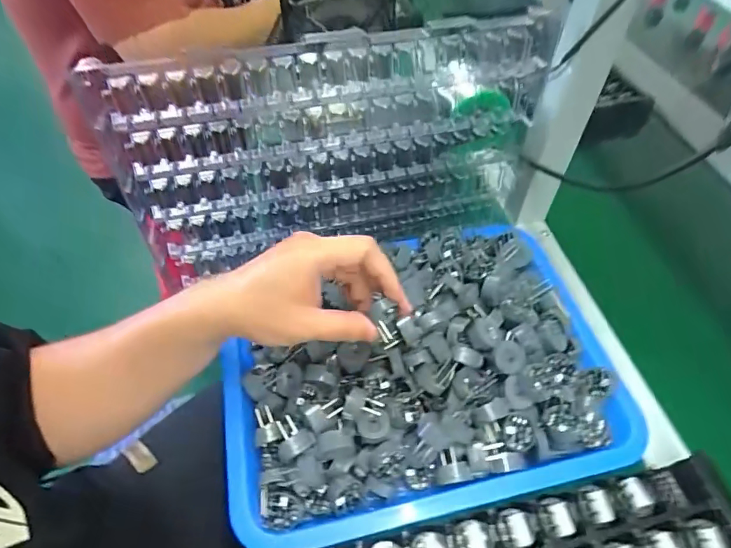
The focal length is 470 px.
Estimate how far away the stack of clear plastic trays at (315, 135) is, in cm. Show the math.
Endpoints: (78, 99), (556, 40)
True size ≈ 43.8 cm
Apparent size = √((556 - 78)² + (99 - 40)²) = 482 px
Depth = focal length · true size / apparent size = 470 · 43.8 / 482 = 42.7 cm
